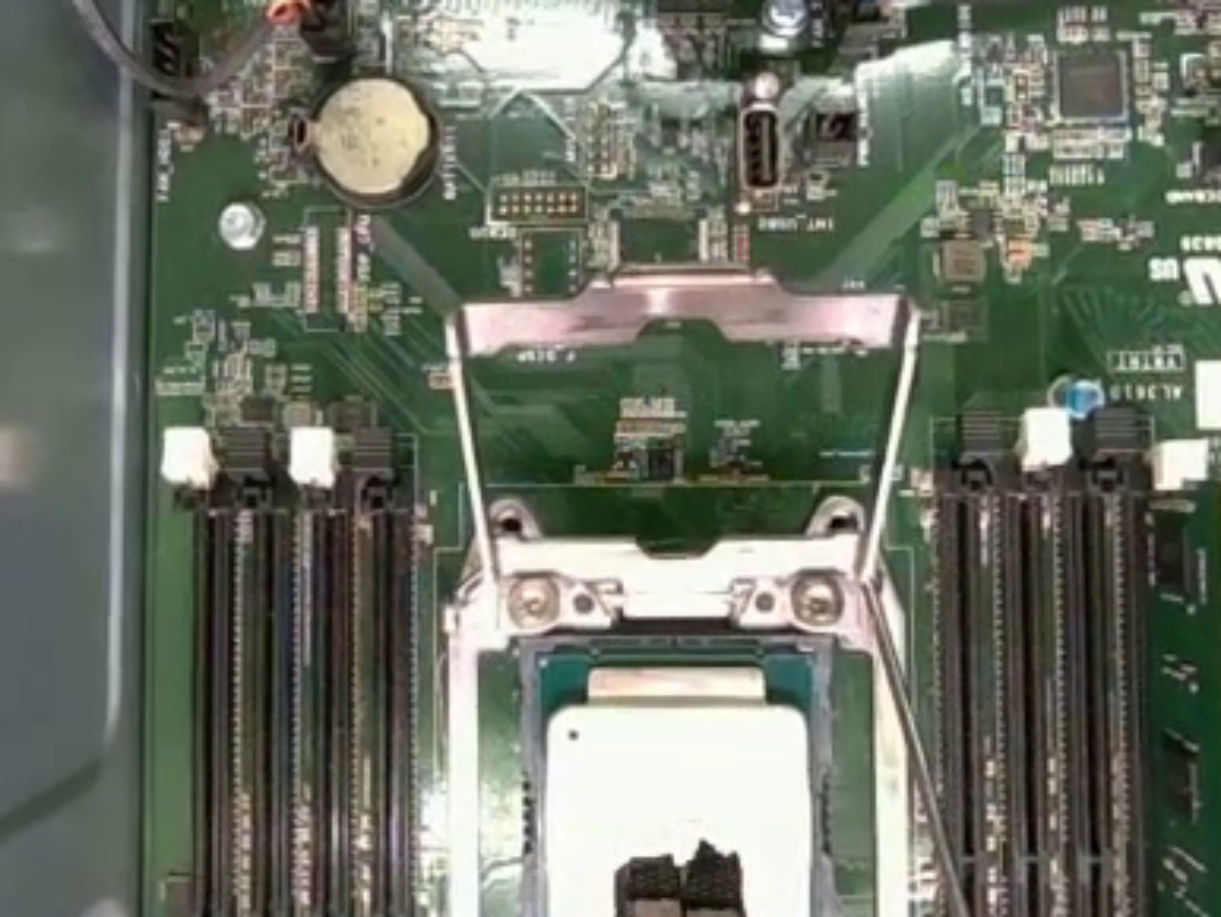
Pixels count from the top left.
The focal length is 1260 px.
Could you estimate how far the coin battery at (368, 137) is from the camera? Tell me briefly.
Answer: 21.2 cm.
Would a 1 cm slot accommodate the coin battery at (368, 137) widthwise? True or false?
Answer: false
